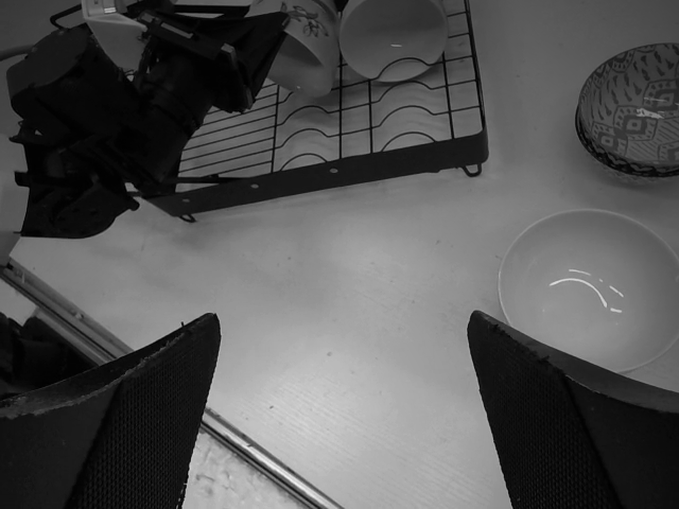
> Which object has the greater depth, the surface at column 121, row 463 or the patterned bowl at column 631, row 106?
The patterned bowl at column 631, row 106 is the more distant one.
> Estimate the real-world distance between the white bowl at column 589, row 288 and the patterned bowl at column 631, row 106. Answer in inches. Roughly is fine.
My estimate is 7 inches.
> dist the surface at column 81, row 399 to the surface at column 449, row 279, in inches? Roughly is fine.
Best guess: 14 inches.
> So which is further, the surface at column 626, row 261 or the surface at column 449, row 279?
The farther one is the surface at column 449, row 279.
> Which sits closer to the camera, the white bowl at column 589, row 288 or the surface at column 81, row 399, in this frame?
The closer one is the surface at column 81, row 399.
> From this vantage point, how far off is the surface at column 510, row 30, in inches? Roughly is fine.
That's 18 inches.
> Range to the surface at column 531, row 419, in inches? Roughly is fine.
4 inches from the camera.
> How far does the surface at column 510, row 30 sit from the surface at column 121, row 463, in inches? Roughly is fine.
My estimate is 21 inches.
